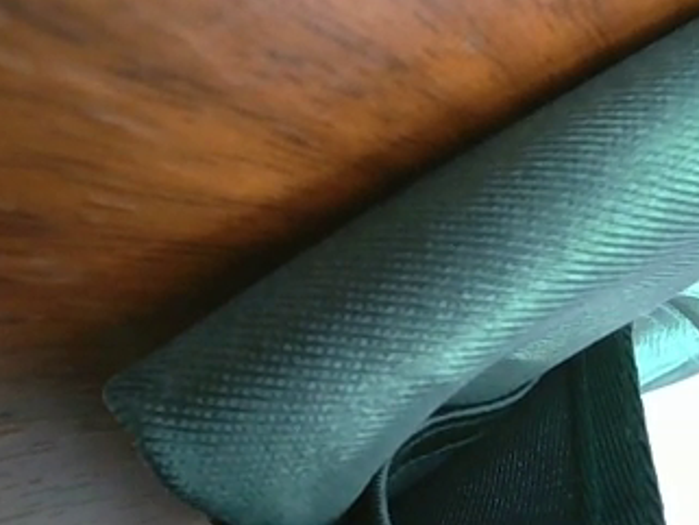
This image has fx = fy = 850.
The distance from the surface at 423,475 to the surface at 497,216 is 2.0 inches.
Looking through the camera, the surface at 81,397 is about 2.5 inches away.
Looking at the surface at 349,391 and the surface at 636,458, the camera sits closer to the surface at 349,391.
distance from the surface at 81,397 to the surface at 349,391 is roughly 0.8 inches
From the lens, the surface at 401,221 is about 2.5 inches away.
